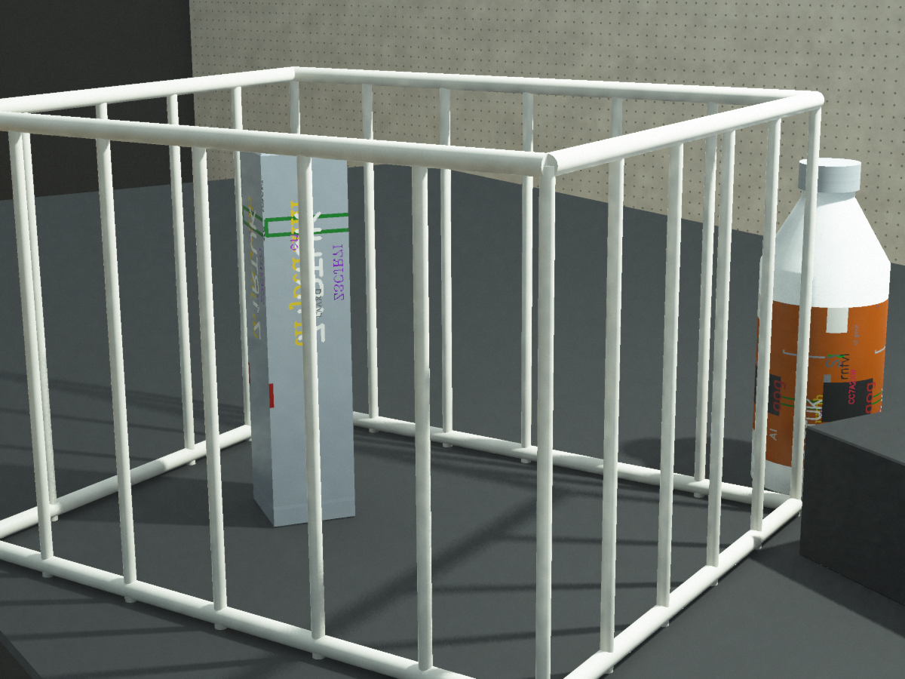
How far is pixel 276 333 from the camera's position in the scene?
2.373 ft

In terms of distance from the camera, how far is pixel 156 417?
0.921m

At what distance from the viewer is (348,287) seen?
730mm

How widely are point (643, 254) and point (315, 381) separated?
0.843m

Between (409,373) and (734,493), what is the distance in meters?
0.299

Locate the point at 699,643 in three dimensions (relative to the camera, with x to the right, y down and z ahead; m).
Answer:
(0.099, 0.121, 0.621)

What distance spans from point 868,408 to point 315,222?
0.291 m

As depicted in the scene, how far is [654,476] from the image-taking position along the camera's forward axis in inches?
31.23

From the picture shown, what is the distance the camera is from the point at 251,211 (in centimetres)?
72.9

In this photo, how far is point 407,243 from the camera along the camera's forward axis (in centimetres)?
144.9

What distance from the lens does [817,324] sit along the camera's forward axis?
0.760 m

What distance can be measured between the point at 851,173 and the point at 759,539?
0.188 metres

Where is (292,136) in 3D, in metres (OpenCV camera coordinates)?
(-0.058, -0.073, 0.561)

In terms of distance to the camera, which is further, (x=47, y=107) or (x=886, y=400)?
(x=886, y=400)

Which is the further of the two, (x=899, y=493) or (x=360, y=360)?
(x=360, y=360)

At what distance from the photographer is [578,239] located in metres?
1.462

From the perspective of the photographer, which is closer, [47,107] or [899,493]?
[899,493]

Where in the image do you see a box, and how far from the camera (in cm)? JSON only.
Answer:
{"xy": [284, 337], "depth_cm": 72.5}
